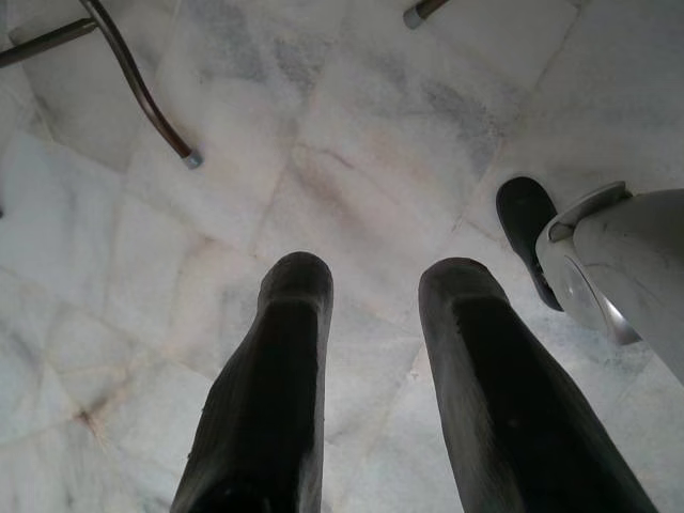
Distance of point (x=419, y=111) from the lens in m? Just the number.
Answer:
0.594
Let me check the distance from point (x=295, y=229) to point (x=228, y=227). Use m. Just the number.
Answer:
0.113
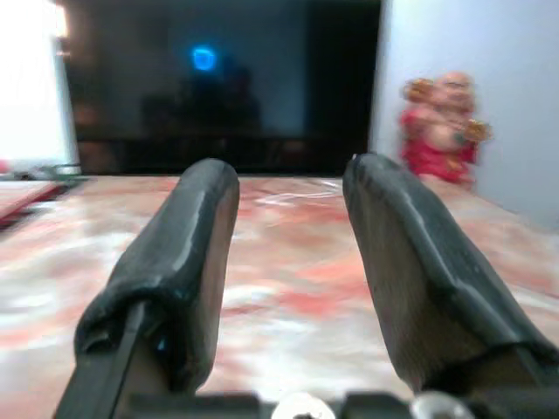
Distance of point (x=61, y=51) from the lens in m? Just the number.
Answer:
1.060
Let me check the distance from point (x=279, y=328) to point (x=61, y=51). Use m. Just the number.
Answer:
1.154
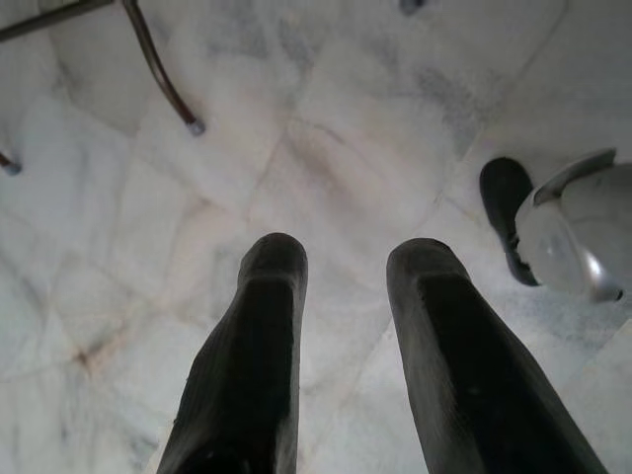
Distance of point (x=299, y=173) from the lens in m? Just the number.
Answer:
0.646
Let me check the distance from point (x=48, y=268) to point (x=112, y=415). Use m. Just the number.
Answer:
0.338
